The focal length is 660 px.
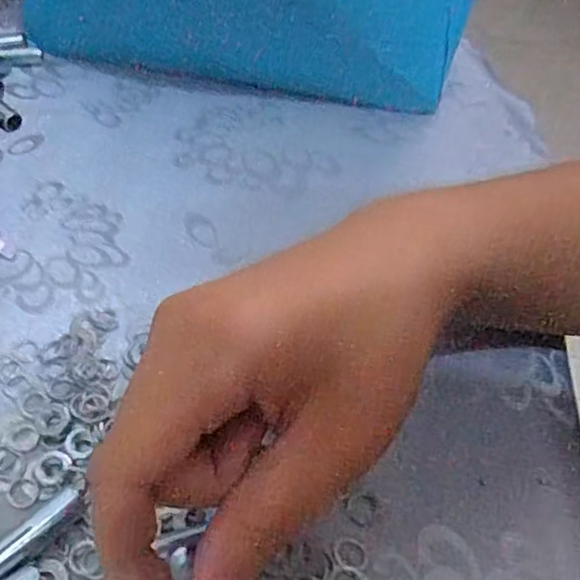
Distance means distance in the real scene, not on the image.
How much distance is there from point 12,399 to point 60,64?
267 millimetres

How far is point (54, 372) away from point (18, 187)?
12.9cm

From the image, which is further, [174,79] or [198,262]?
[174,79]

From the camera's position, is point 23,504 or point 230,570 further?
point 23,504

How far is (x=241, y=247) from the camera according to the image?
32.6 centimetres

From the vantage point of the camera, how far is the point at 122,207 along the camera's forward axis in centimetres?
33.4

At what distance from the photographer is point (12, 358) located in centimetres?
26.3

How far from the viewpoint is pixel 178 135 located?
0.383 meters

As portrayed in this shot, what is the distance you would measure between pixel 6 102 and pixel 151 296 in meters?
0.185

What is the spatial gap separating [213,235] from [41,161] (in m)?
0.116

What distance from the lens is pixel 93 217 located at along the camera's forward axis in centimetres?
32.7

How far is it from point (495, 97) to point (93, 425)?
33.8 centimetres

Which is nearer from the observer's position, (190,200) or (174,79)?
(190,200)

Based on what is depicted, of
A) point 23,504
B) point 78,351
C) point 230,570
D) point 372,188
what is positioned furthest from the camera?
point 372,188

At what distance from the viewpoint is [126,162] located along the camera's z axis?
1.178 feet

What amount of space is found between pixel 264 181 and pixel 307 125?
0.201 ft

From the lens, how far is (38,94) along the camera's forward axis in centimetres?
39.8

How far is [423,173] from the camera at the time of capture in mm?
394

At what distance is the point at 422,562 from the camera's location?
0.232m

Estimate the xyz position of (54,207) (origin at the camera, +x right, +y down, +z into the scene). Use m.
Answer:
(-0.124, -0.043, 0.330)

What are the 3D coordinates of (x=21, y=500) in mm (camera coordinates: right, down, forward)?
(-96, 75, 227)

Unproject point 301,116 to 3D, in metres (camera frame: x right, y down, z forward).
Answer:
(0.005, -0.108, 0.408)

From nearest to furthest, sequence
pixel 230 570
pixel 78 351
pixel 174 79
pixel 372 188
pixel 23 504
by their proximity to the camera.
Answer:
1. pixel 230 570
2. pixel 23 504
3. pixel 78 351
4. pixel 372 188
5. pixel 174 79
